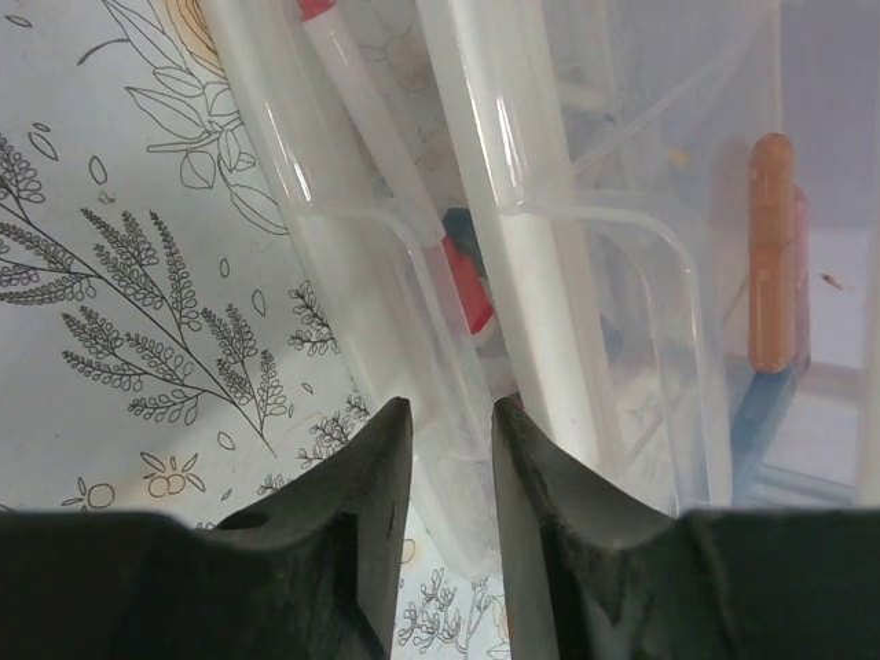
Prompt: What's the approach distance from the fingertips to the marker at pixel (365, 106)?
Response: approx. 0.060 m

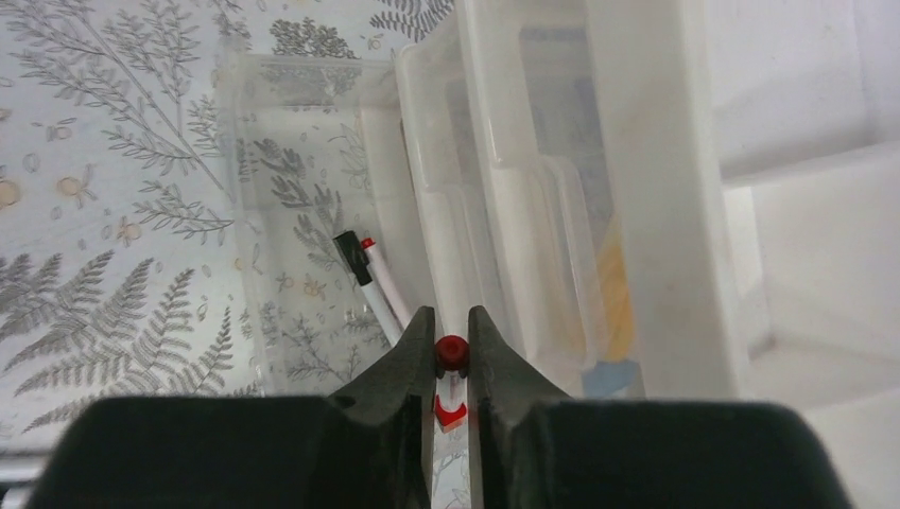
Prompt: What's the approach distance from the fingertips to the black cap?
Response: approx. 0.099 m

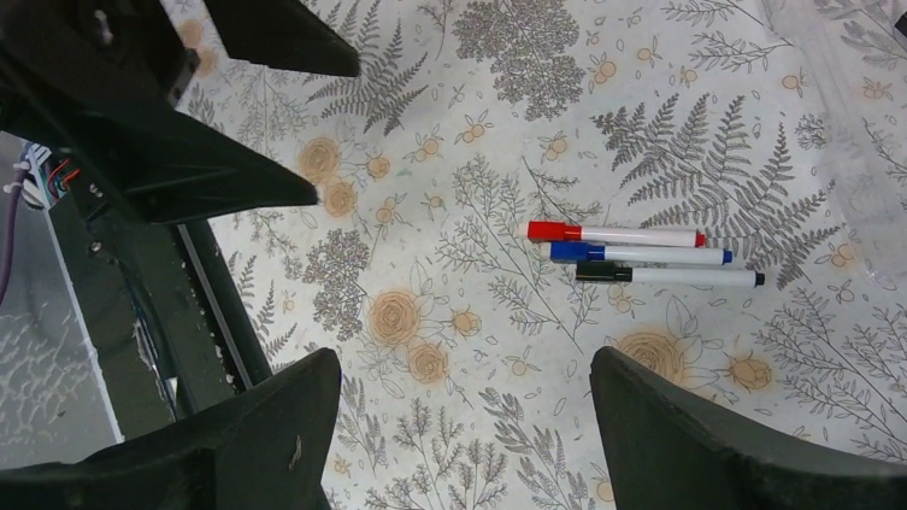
Prompt: What's the approach distance from the fingertips to the black cap at pixel (602, 271)?
Response: approx. 0.131 m

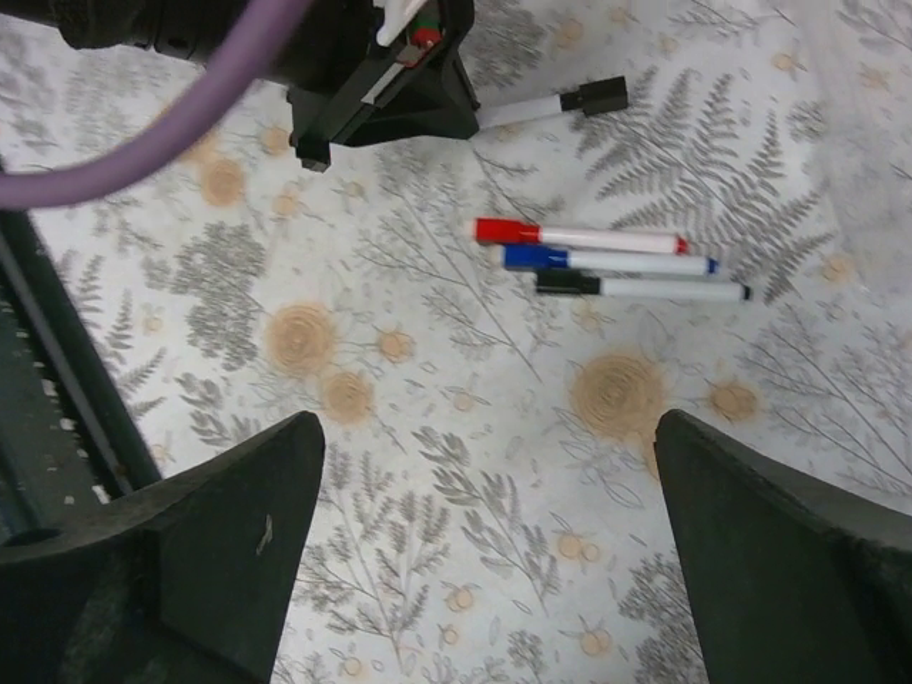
Prompt: What's the approach distance from the fingertips to the red cap at pixel (505, 231)?
Response: approx. 0.163 m

